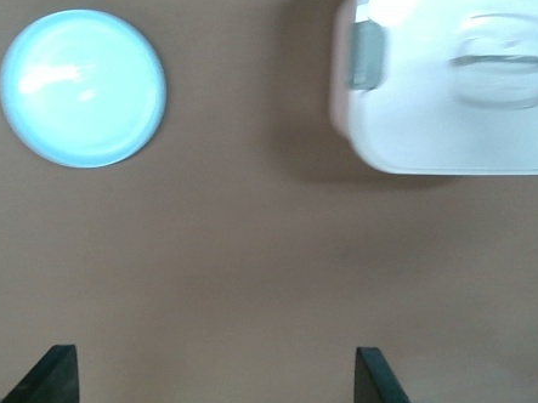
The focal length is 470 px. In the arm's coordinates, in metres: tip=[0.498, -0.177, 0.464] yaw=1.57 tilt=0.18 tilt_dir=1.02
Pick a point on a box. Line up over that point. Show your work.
Box: at (424, 118)
Going straight down, the gripper lands at: (183, 180)
Gap right in the image ~ 0.250 m
Gap up in the image ~ 0.079 m
Image right, in the arm's axes = (cos(yaw), sin(yaw)) = (cos(1.57), sin(1.57)) = (0.001, 1.000)
Image up, in the arm's axes = (-sin(yaw), cos(yaw)) = (-1.000, 0.001)
Move = gap right * image right + gap up * image up = 0.250 * (0.001, 1.000) + 0.079 * (-1.000, 0.001) = (-0.079, 0.250) m
Goal = tip + move = (0.498, -0.177) + (-0.079, 0.250) = (0.419, 0.073) m
Distance to move = sqrt((-0.079)**2 + 0.250**2) = 0.262 m
Lined up already (within 0.02 m)? 0.262 >= 0.02, so no
